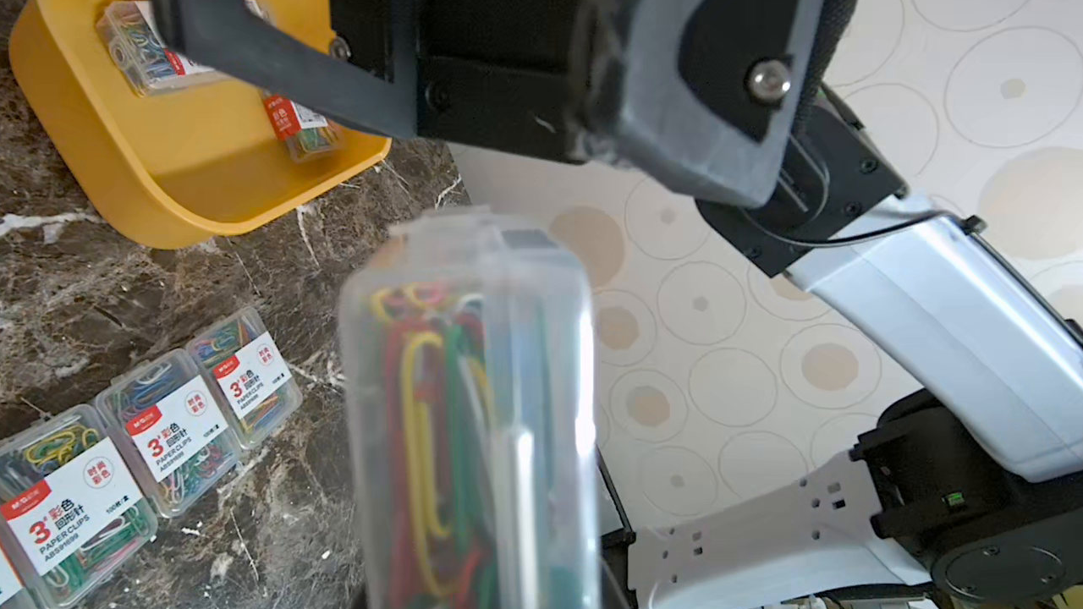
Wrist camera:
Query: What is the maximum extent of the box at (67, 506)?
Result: 71 mm
